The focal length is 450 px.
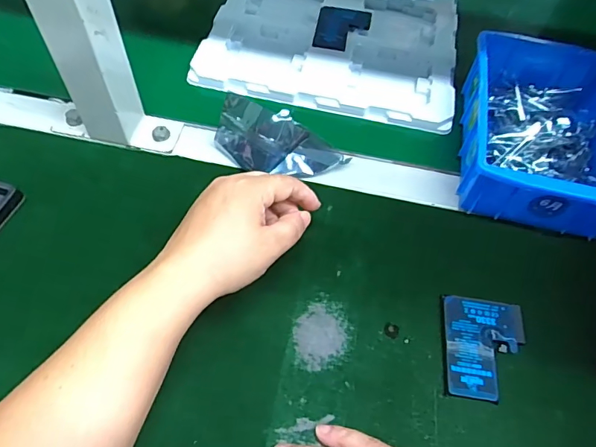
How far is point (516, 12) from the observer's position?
589 mm

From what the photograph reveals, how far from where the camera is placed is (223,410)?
29.9 centimetres

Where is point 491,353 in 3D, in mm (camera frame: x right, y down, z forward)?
(141, 95, 328)

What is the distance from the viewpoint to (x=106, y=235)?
37.8 centimetres

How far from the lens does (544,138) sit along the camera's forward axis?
0.425 m

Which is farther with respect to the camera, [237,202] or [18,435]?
[237,202]

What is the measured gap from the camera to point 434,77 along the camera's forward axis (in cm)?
49.8

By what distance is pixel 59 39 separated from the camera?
334mm

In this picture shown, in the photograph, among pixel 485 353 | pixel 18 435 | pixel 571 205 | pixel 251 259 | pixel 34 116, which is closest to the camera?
pixel 18 435

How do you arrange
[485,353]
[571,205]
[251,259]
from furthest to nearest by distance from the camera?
1. [571,205]
2. [485,353]
3. [251,259]

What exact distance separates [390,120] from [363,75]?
0.226ft

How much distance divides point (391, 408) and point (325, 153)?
234mm

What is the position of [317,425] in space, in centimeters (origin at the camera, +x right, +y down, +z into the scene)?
(1.3, 13.3, 29.8)

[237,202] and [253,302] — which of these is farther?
[253,302]

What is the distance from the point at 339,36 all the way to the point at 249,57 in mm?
107

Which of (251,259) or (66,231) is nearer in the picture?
(251,259)

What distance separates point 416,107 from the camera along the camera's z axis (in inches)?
18.31

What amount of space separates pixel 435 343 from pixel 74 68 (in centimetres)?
34.9

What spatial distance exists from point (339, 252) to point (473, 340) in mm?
122

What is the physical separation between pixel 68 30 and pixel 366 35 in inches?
13.13

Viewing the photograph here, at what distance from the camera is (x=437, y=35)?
0.538m

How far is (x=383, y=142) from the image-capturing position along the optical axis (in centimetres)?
47.9

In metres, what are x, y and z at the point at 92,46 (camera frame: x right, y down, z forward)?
(-0.152, -0.130, 0.332)
